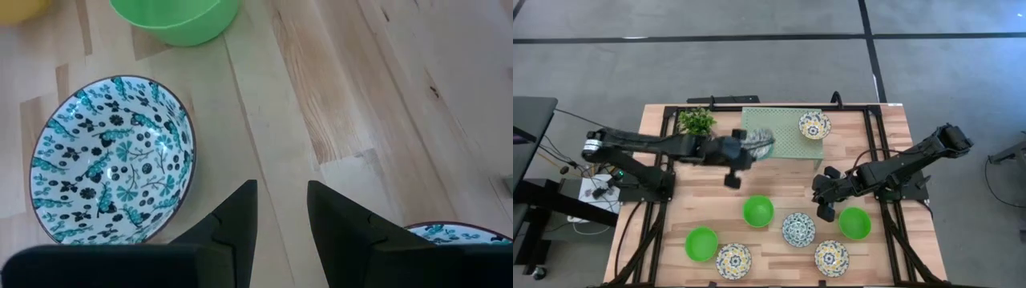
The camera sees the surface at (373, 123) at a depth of 201 mm.
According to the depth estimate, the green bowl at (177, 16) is 252 mm from the camera.
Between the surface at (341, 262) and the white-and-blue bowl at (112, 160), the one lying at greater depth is the white-and-blue bowl at (112, 160).
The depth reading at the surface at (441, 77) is 200 mm.
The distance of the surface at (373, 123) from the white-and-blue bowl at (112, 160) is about 214 mm.
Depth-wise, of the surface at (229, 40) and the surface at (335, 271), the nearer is the surface at (335, 271).
